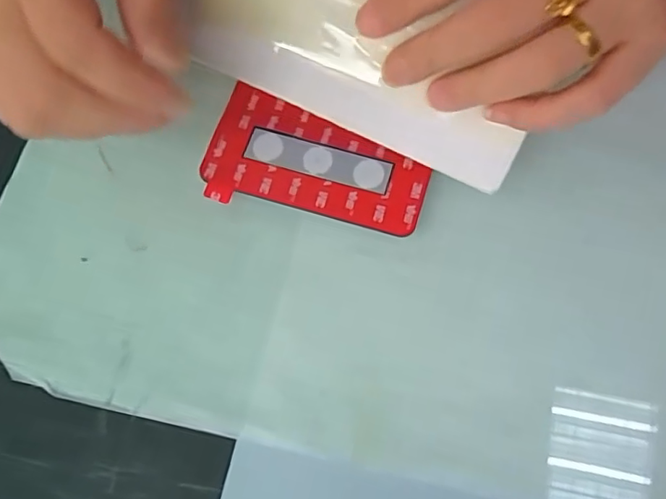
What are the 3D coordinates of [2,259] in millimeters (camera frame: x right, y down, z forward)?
(-149, 4, 253)

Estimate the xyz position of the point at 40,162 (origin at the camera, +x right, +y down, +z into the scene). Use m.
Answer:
(-0.140, -0.043, 0.266)

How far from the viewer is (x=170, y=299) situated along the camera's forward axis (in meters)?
0.25

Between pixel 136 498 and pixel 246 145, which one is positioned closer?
pixel 136 498

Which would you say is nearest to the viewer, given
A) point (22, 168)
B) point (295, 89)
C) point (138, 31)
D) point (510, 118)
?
point (138, 31)

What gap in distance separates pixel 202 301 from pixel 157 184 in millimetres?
60

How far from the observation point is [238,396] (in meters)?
0.23

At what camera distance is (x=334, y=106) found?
235 mm

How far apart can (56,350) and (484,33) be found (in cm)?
21.3

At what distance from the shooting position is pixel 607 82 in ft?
0.61

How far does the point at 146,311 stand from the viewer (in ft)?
0.80

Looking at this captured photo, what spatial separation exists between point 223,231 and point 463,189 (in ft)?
0.36

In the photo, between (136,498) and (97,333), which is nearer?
(136,498)

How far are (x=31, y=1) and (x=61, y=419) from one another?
0.16 meters

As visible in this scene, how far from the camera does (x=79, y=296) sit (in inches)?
9.75

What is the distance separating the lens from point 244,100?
259 mm

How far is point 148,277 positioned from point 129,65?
10.2 centimetres

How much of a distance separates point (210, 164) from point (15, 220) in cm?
9.5

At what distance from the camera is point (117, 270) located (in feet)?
0.82

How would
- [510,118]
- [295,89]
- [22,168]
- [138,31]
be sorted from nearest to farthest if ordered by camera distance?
[138,31] < [510,118] < [295,89] < [22,168]

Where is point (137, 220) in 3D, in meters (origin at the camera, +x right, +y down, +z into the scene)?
(-0.090, -0.014, 0.256)

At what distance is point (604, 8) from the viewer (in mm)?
179

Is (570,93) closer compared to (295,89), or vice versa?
(570,93)
